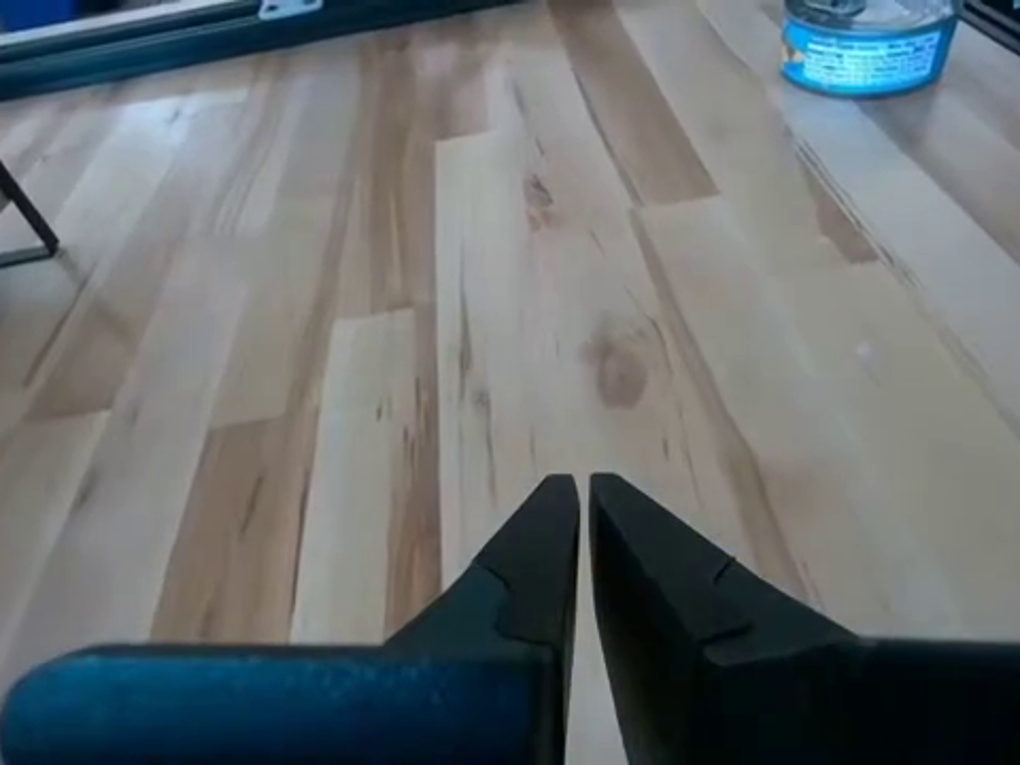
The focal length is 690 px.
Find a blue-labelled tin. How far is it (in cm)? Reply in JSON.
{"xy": [870, 39], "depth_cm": 33.7}
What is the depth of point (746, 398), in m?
0.229
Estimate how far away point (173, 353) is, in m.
0.288
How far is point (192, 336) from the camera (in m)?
0.294
